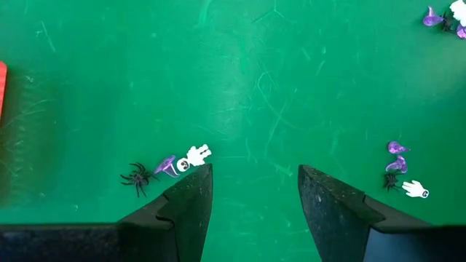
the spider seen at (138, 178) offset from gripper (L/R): Left: 10.2 centimetres.
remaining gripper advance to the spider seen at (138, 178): 9.9 centimetres.
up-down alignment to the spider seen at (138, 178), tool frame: Down: 6.2 centimetres.
